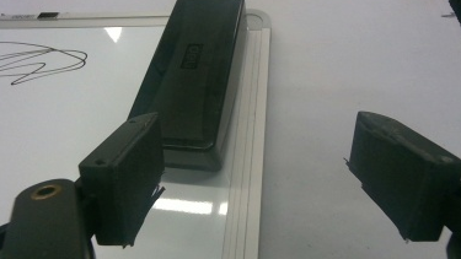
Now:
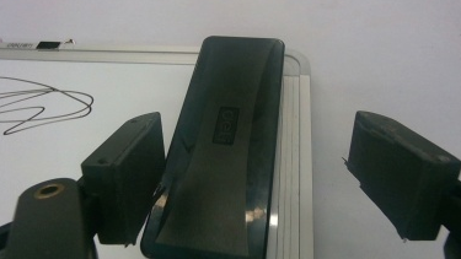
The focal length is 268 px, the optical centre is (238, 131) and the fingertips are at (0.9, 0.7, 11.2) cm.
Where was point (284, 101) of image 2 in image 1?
[247, 49]
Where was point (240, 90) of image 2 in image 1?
[205, 33]
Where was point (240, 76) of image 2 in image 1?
[206, 23]
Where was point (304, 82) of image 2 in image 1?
[265, 34]
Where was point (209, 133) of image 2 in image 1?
[178, 61]
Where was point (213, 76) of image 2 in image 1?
[183, 24]
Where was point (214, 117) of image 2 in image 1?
[183, 50]
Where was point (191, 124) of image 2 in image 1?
[163, 57]
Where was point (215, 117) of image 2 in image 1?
[184, 50]
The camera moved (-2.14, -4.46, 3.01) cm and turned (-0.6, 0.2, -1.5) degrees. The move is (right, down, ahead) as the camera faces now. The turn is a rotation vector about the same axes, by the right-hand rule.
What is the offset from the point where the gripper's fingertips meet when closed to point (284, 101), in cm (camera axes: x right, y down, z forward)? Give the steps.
In image 1: (247, 49)
Lens distortion: small
Corrected for the turn = (247, 49) rotated by (0.6, -0.2, 1.5) degrees = (248, 46)
Disparity in y = 46 - 101 = -55 px
Pixels from centre = 46 - 131 = -85 px
Depth = (focal length × move down - pixels from centre × move ahead) / disparity = (268 × (-4.46) - (-85) × 3.01) / (-55) = (-1195.28 - (-255.85)) / (-55) = -939.43 / (-55) = 17.1 cm
Right of the camera = (x - centre x) × depth / focal length = (284 - 238) × 17.1 / 268 = 2.9 cm
Down from the camera = (y - centre y) × depth / focal length = (101 - 131) × 17.1 / 268 = -1.9 cm
From the fingertips = (right, down, depth) - fingertips = (2.9, -1.9, 17.1) - (0.9, 0.7, 11.2) = (2.0, -2.6, 5.9) cm
If I closed now, would that point be between the fingertips? no
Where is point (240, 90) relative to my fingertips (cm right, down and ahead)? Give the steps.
In image 1: (205, 33)
Lens distortion: small
Corrected for the turn = (205, 33) rotated by (0.6, -0.2, 1.5) degrees = (207, 29)
Disparity in y = 29 - 90 = -61 px
Pixels from centre = 29 - 131 = -102 px
Depth = (focal length × move down - pixels from centre × move ahead) / disparity = (268 × (-4.46) - (-102) × 3.01) / (-61) = (-1195.28 - (-307.02)) / (-61) = -888.26 / (-61) = 14.6 cm
Right of the camera = (x - centre x) × depth / focal length = (240 - 238) × 14.6 / 268 = 0.1 cm
Down from the camera = (y - centre y) × depth / focal length = (90 - 131) × 14.6 / 268 = -2.2 cm
From the fingertips = (right, down, depth) - fingertips = (0.1, -2.2, 14.6) - (0.9, 0.7, 11.2) = (-0.8, -2.9, 3.4) cm
If I closed now, would that point be between the fingertips? no
